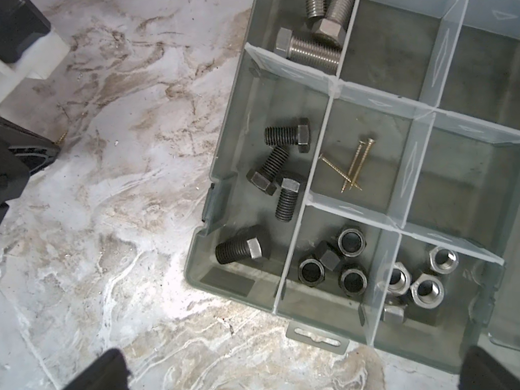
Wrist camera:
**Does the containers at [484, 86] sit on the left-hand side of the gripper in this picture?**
no

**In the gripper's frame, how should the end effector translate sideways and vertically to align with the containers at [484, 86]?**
right 14.6 centimetres, then up 2.6 centimetres

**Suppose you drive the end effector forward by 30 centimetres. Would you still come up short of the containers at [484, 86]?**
no

